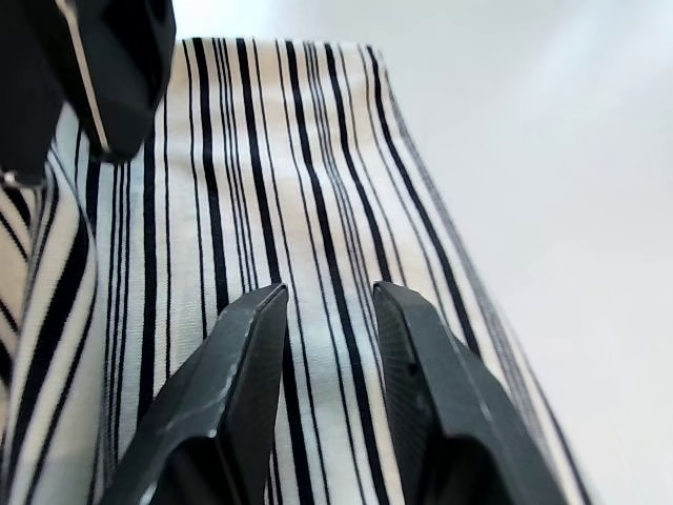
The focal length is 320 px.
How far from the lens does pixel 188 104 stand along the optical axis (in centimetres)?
15.3

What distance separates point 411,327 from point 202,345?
0.045 meters

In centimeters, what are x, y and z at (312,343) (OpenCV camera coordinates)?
(-0.8, 2.5, 11.1)

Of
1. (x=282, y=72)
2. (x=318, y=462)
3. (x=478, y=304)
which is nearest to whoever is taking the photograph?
(x=318, y=462)

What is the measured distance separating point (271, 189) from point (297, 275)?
1.64 inches

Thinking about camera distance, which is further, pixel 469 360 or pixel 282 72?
pixel 282 72

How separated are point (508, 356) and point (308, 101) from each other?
0.493 ft

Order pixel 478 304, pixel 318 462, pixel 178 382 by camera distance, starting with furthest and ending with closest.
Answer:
pixel 478 304 > pixel 318 462 > pixel 178 382

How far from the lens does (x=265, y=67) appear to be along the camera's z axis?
170 millimetres

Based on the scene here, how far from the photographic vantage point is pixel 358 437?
94mm

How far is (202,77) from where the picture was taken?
0.161 m

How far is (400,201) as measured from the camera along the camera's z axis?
0.146m

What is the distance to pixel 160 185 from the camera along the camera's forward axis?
129 millimetres

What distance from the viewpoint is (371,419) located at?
0.320 ft

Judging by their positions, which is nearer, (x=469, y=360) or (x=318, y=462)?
(x=469, y=360)

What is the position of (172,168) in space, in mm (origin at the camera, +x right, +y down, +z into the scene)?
(-68, -43, 134)

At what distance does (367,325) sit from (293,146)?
94 mm

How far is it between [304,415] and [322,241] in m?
0.064

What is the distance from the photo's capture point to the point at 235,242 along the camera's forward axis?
0.408ft

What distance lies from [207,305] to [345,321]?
48 millimetres

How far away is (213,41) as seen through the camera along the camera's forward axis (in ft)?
0.560

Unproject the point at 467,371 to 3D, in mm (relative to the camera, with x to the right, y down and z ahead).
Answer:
(25, 19, 60)

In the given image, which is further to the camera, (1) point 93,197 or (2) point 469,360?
(1) point 93,197
